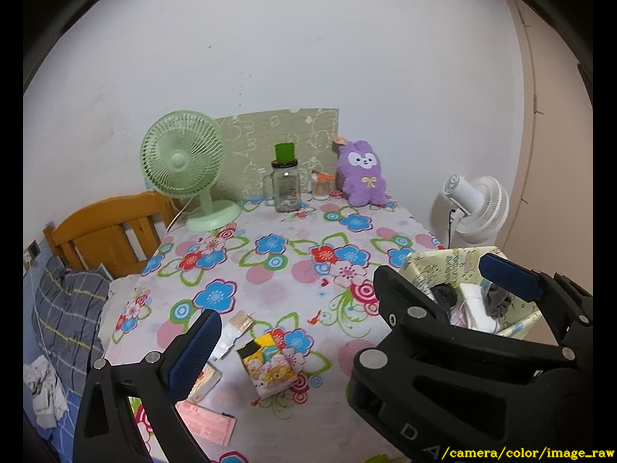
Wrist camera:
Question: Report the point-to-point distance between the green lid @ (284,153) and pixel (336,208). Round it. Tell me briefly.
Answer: Looks like 0.21 m.

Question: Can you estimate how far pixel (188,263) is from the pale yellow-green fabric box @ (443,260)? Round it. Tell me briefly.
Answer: approx 0.48 m

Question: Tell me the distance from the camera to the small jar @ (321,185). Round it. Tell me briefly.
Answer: 0.63 m.

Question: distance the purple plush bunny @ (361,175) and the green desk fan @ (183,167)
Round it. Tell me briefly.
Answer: approx 0.47 m

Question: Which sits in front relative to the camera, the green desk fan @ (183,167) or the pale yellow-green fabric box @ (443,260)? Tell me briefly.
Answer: The pale yellow-green fabric box.

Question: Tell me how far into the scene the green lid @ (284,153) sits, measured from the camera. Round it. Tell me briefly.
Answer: Depth: 0.52 m.

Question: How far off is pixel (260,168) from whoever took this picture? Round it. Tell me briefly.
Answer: About 0.65 m from the camera.

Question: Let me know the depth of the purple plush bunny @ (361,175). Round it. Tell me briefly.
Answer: Close to 0.59 m.

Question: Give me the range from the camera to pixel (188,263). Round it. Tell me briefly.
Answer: Roughly 0.43 m.

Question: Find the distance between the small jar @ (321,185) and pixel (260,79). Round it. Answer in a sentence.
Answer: It comes to 0.39 m.

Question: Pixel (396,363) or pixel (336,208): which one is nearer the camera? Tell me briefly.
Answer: Looks like pixel (396,363).

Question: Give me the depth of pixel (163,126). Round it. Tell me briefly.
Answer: Close to 0.34 m.

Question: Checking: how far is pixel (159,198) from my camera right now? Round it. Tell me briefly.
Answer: Roughly 0.59 m from the viewpoint.

